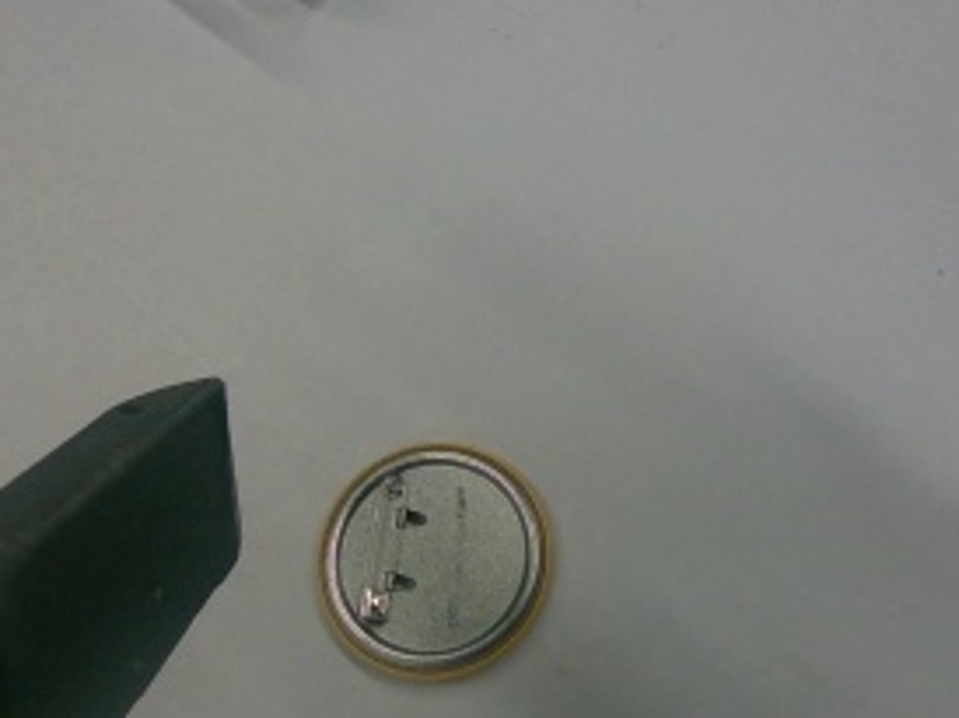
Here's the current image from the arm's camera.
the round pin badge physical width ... 4.4 cm.
